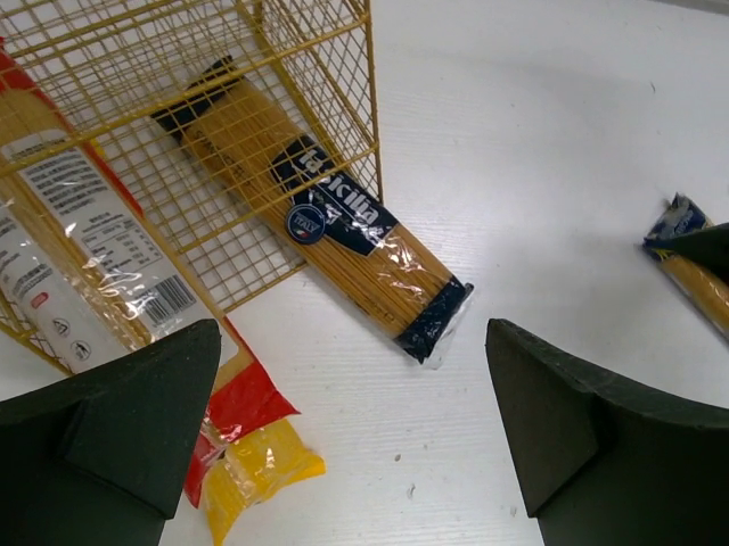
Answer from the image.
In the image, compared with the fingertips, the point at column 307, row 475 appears lower.
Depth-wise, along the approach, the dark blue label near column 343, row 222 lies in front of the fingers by 6.5 inches.
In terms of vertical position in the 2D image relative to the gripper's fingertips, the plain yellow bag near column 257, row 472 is further down.
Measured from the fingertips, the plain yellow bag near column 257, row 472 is 7.7 inches away.
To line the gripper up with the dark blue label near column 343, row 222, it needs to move 0.5 inches left.
